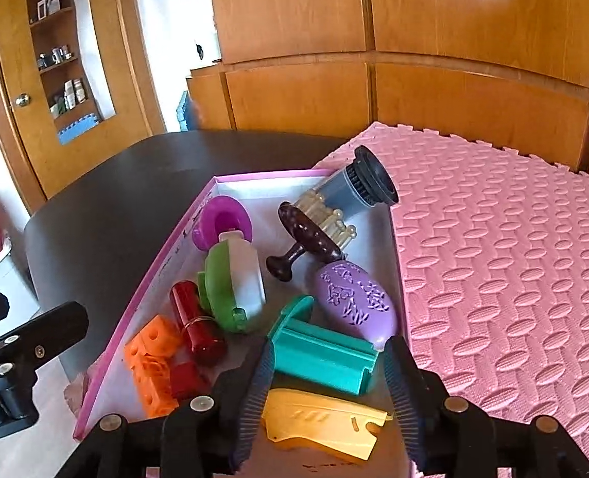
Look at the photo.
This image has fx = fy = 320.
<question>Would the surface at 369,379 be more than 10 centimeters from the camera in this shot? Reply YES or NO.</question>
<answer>YES</answer>
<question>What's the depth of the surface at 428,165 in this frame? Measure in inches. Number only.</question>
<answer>14.7</answer>
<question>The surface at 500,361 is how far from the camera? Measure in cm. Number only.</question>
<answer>16.2</answer>
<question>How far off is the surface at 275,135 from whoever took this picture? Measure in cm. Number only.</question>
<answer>65.7</answer>
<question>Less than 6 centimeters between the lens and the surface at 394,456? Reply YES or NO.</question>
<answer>NO</answer>
